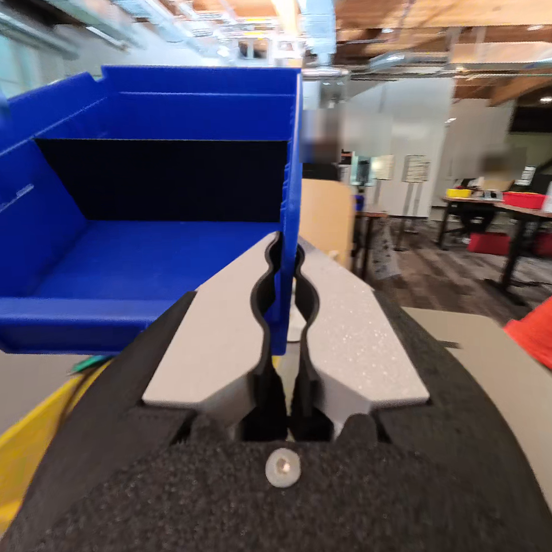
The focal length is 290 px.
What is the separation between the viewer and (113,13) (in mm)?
4081

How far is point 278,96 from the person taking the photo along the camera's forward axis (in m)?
0.306

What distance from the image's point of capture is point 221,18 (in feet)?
13.901

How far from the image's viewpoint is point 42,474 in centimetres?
5.6

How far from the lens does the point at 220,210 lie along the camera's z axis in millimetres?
260

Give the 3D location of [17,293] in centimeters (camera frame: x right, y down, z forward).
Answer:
(-18.2, 1.1, 21.7)

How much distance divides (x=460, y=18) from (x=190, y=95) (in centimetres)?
567.2

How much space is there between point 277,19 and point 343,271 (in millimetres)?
5491

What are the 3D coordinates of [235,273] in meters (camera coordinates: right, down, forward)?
(-0.014, -0.001, 0.104)

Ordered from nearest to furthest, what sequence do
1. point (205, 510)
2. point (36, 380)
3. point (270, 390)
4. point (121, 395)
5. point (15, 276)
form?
point (205, 510)
point (121, 395)
point (15, 276)
point (270, 390)
point (36, 380)

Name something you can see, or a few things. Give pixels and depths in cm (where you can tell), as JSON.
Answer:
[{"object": "green-ended cable", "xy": [86, 364]}, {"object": "yellow bin", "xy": [25, 446], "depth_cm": 28.5}]

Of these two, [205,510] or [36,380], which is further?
[36,380]

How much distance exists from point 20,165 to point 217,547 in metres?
0.278

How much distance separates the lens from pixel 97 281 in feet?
0.739

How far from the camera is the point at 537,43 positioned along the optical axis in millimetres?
3993

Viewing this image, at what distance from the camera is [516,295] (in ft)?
8.029

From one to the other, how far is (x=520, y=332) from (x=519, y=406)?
1680 mm
